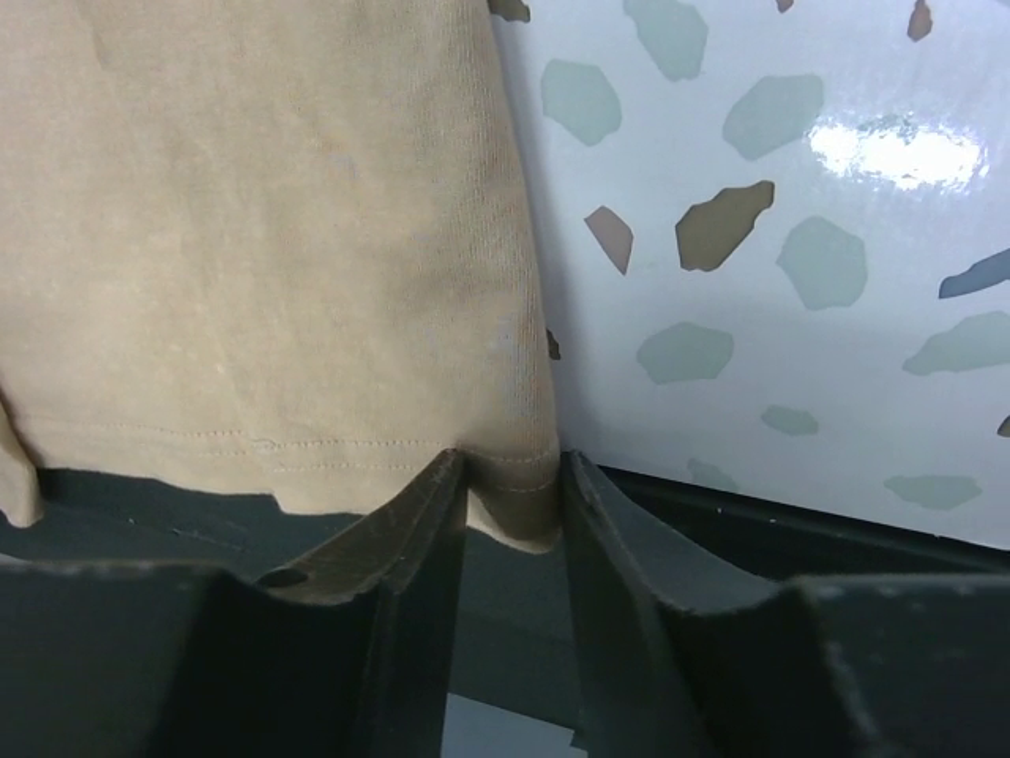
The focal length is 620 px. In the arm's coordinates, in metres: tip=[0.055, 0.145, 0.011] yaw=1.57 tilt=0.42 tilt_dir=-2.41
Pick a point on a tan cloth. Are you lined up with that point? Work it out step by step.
Tan cloth: at (272, 291)
Where the gripper would land: (511, 463)
Offset right in the image ≈ -0.059 m
Offset up in the image ≈ 0.036 m
Image right, in the arm's axes = (cos(yaw), sin(yaw)) = (cos(1.57), sin(1.57)) = (0.001, 1.000)
Image up, in the arm's axes = (-sin(yaw), cos(yaw)) = (-1.000, 0.001)
Move = offset right * image right + offset up * image up = -0.059 * (0.001, 1.000) + 0.036 * (-1.000, 0.001) = (-0.036, -0.059) m
Target = tip + move = (0.055, 0.145) + (-0.036, -0.059) = (0.019, 0.086) m
Length of the move = sqrt((-0.036)^2 + (-0.059)^2) = 0.069 m
Lined up (within 0.02 m)? 0.069 >= 0.02, so no
